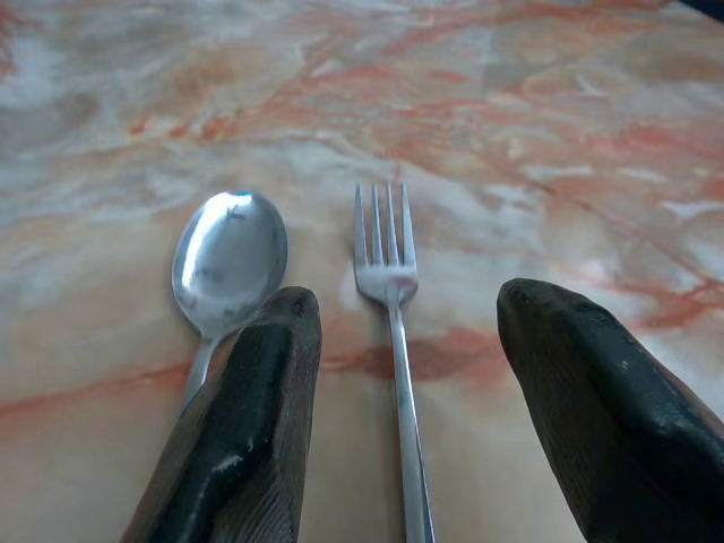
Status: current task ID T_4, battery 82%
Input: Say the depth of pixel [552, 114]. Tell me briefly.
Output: Depth: 27.0 centimetres.
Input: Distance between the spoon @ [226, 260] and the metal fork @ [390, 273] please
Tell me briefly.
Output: 6.0 centimetres or so.
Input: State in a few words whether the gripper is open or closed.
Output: The gripper is open.
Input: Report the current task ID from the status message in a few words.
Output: The task ID is T_4.
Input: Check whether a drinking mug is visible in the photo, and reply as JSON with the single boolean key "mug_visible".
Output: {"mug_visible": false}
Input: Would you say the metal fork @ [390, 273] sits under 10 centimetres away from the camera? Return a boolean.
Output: false
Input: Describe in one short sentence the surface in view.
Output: It is a surface with a marbled pattern of cream, grey and reddish-orange.
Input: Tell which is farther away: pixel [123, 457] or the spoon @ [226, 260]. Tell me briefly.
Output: Farther: the spoon @ [226, 260]
